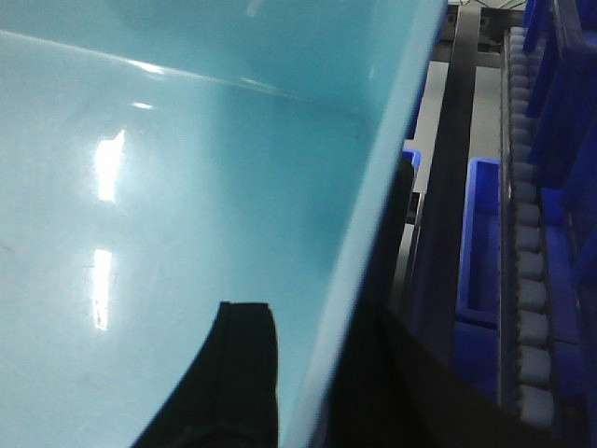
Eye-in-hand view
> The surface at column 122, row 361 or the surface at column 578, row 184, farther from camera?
The surface at column 578, row 184 is further away.
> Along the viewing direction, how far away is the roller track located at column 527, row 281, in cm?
Looks like 42.8 centimeters.
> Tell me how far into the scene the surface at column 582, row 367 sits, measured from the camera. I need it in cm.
Approximately 32.9 centimeters.
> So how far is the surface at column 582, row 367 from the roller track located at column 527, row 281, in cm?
It comes to 11.0 centimeters.
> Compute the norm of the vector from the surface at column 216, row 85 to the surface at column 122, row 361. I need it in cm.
13.6 centimeters or so.
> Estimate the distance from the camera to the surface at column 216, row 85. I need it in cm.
Roughly 23.4 centimeters.
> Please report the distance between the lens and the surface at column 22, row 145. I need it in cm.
The surface at column 22, row 145 sits about 20.3 centimeters away.
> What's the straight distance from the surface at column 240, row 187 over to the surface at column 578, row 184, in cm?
My estimate is 33.4 centimeters.
